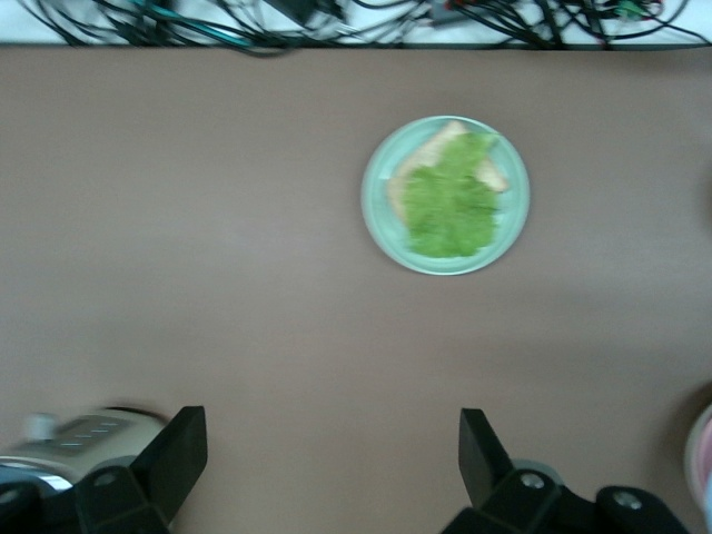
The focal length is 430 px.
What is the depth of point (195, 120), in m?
0.59
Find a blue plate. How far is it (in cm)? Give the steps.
Location: (389, 233)
Edges: (362, 195), (528, 195)
Apparent span = 528 - 362 = 166 px
True span ~ 20.5 cm
Depth = focal length * true span / apparent span = 430 * 20.5 / 166 = 53.1 cm
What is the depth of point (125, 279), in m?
0.61
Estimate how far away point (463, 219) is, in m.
0.53
